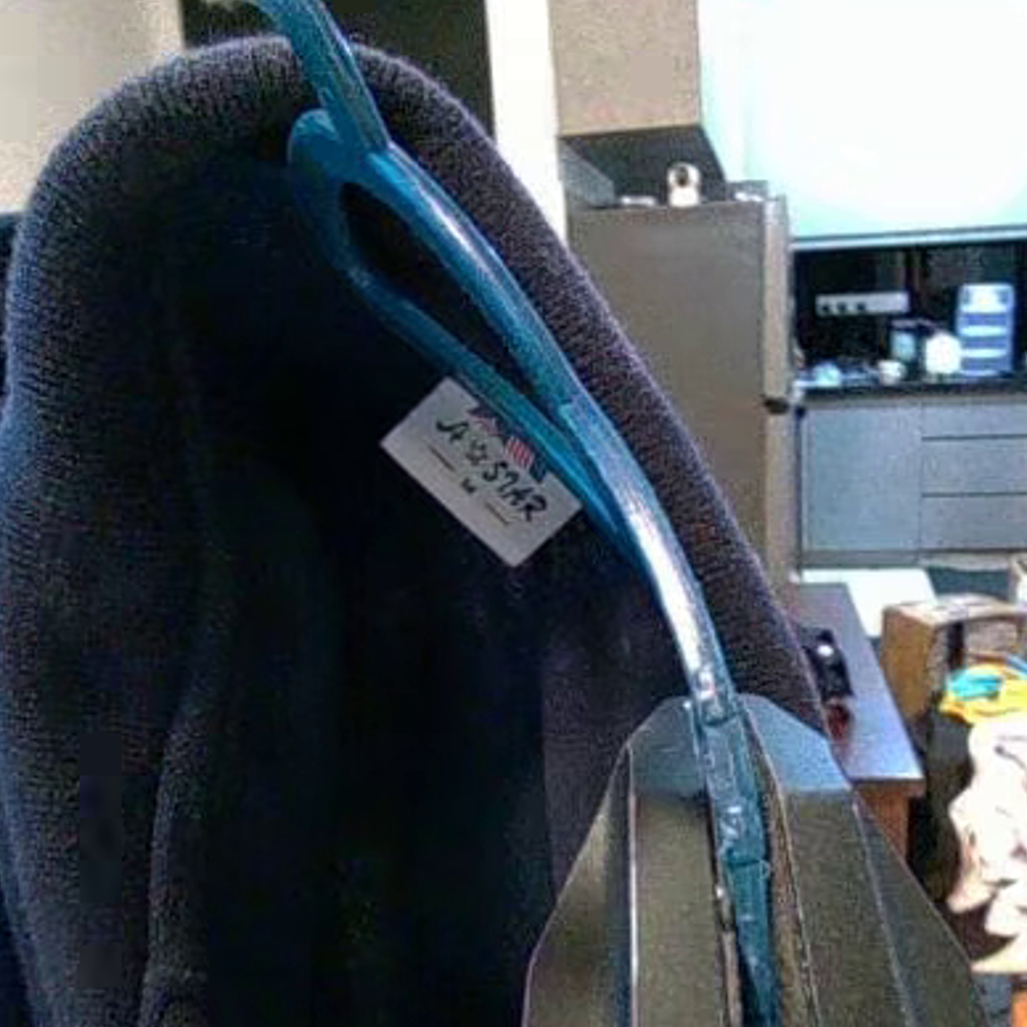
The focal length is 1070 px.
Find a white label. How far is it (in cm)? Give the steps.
Pixel: (485, 467)
Edges: (414, 410), (550, 536)
Size in the image = √((550 − 414)² + (536 − 410)²) = 185 px
Physical size ≈ 2.3 cm
Distance = focal length × physical size ÷ size in the image = 1070 × 2.3 ÷ 185 = 13.3 cm
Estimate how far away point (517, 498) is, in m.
0.14
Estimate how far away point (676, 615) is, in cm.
9.0
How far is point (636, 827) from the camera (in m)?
0.08
